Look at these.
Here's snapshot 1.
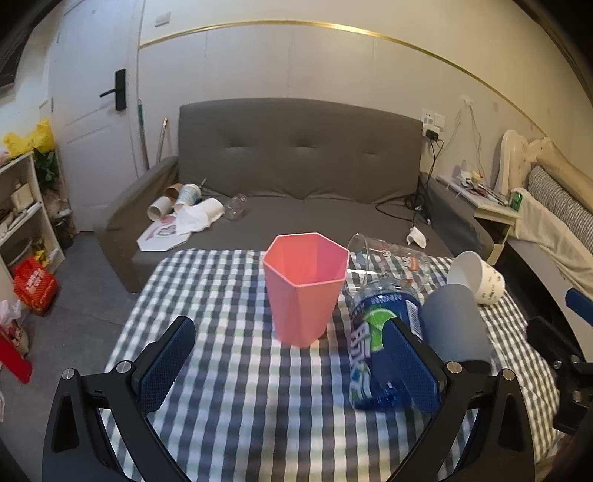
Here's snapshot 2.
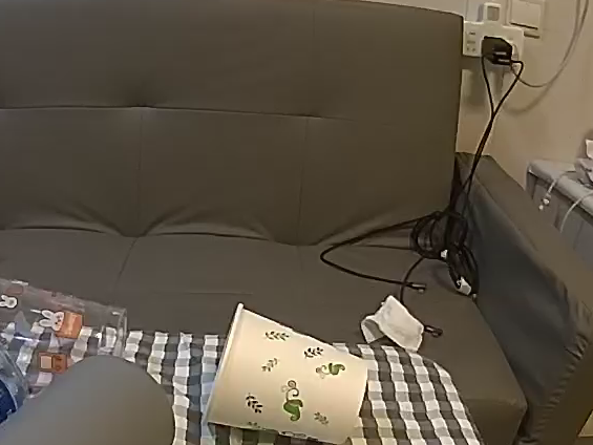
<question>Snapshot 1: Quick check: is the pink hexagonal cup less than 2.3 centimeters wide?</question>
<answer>No</answer>
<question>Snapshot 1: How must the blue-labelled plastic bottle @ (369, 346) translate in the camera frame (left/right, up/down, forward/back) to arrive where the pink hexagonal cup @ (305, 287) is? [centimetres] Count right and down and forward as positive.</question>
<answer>[-5.0, -4.7, -0.4]</answer>
